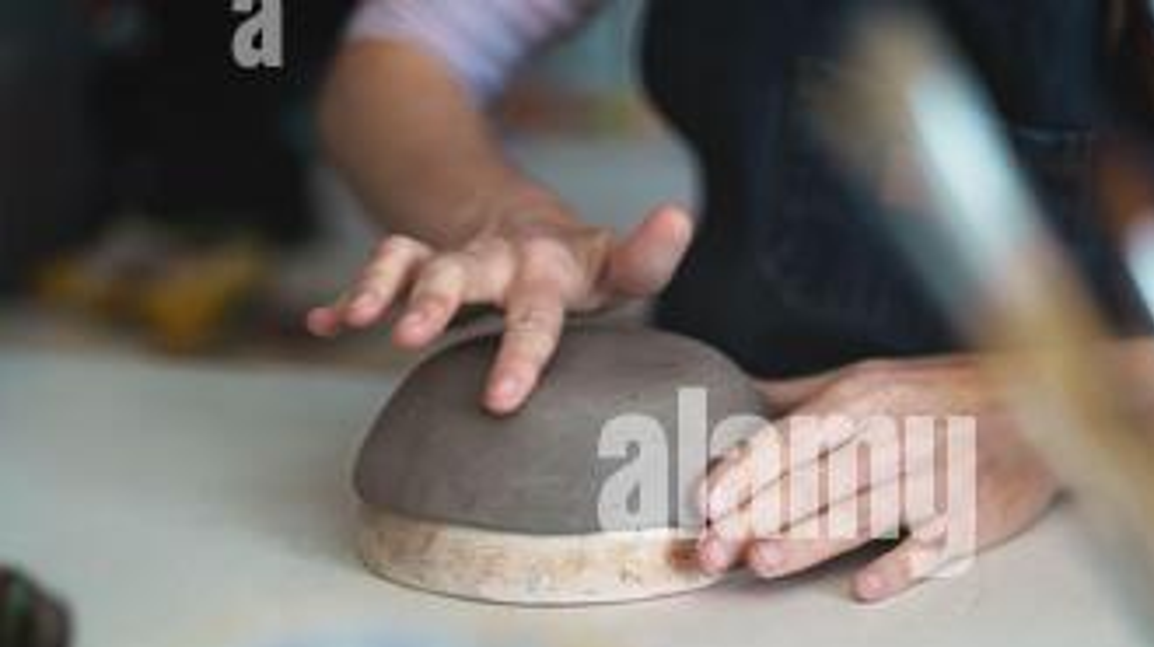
[request] what length is the gray clay located at (540,435)
(Unit: metres)
[reply] 0.16
[request] Determine the length of the clay bowl located at (550,470). (Unit: metres)
[reply] 0.17
[request] Estimate how far from the lens the clay bowl located at (550,470) is. (Unit: metres)
[reply] 1.24
